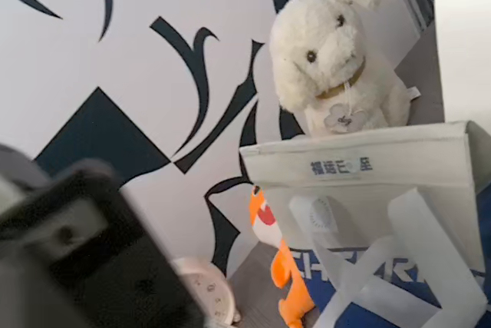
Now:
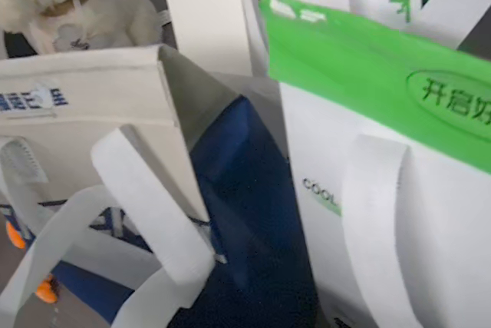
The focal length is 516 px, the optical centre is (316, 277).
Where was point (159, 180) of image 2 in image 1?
[447, 234]
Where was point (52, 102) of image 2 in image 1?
[359, 168]
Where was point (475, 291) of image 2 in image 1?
out of view
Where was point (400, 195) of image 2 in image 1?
out of view
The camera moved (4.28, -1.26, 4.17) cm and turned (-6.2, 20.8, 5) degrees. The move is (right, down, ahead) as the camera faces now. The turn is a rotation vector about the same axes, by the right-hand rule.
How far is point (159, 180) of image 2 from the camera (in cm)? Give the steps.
In image 1: (447, 234)
Lens distortion: small, but non-square pixels can throw off triangulation
Depth ≈ 27.8 cm
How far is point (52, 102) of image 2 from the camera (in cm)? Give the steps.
In image 1: (359, 168)
Lens distortion: small, but non-square pixels can throw off triangulation
Depth ≈ 27.6 cm
